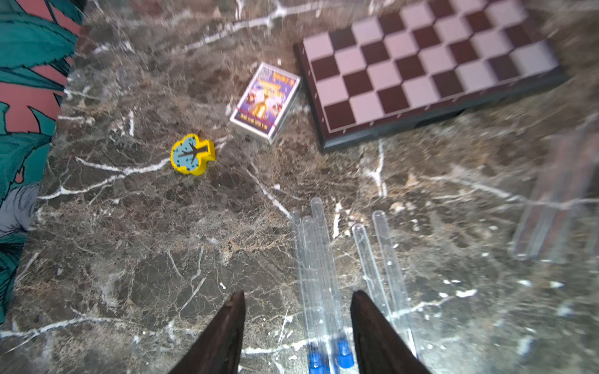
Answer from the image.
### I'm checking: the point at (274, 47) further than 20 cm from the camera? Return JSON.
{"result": true}

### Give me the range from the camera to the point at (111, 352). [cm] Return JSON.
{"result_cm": 24.0}

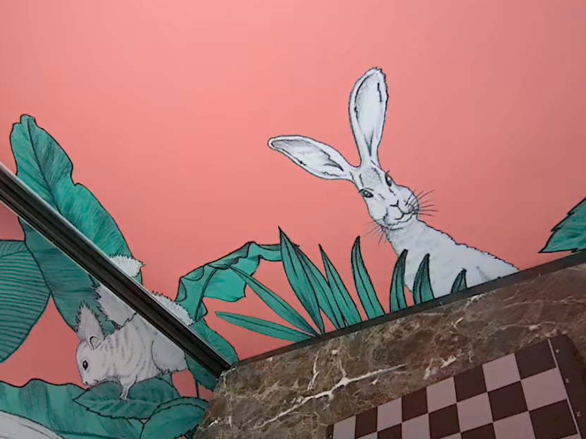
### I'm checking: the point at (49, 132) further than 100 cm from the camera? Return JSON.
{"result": false}

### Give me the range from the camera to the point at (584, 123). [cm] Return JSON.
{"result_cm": 49.1}

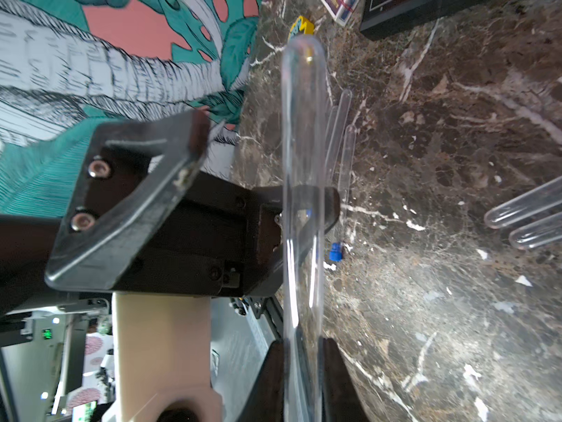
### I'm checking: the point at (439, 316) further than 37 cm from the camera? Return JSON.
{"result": false}

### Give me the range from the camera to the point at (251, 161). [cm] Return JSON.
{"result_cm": 56.8}

